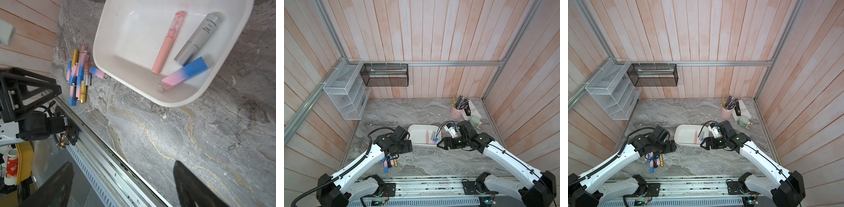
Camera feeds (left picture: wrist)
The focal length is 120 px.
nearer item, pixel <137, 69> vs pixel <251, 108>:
Pixel <251, 108>.
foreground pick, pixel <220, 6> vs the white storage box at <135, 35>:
Pixel <220, 6>.
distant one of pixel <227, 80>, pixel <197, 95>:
Pixel <227, 80>.
